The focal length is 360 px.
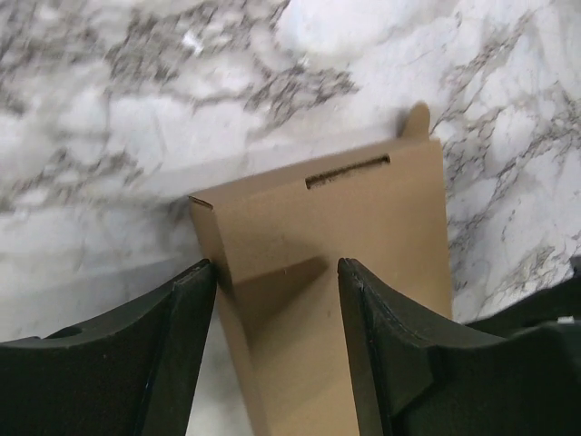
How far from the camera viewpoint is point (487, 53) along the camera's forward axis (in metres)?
0.255

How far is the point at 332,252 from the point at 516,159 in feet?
0.764

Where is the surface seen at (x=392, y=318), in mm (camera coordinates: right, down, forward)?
(23, 22, 83)

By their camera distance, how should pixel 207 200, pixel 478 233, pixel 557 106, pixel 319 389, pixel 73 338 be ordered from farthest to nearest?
pixel 557 106, pixel 478 233, pixel 319 389, pixel 207 200, pixel 73 338

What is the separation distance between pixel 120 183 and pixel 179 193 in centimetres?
2.3

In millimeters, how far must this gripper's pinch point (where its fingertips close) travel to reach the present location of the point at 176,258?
44

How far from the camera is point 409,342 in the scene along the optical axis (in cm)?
6.3

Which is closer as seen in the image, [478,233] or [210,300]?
[210,300]

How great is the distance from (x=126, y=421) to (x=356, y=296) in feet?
0.226

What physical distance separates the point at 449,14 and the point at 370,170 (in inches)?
5.65

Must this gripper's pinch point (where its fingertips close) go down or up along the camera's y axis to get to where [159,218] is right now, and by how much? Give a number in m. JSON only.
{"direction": "up", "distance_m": 0.020}

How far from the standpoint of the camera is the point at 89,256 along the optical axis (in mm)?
136

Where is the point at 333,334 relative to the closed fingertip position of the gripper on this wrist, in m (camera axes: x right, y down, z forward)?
(0.026, 0.033, 0.015)

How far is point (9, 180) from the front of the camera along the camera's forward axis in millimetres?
119

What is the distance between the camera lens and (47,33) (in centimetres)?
12.0

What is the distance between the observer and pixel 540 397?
0.116 feet

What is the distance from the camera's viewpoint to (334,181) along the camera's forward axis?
152 millimetres

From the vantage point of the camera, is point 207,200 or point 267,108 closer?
point 207,200

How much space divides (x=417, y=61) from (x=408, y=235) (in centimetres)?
11.2

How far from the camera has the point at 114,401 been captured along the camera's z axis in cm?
6.5

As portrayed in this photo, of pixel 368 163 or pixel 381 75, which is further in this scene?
pixel 381 75

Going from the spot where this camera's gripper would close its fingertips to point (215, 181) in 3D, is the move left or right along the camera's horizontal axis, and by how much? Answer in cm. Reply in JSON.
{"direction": "left", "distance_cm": 2.8}

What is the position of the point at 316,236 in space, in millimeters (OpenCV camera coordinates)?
(9, 6, 150)

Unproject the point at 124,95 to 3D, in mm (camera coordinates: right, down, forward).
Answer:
(-64, -48, 134)

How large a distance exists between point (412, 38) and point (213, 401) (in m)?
0.231

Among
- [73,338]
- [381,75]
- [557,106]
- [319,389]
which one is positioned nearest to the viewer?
[73,338]

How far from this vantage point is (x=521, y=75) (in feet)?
0.934
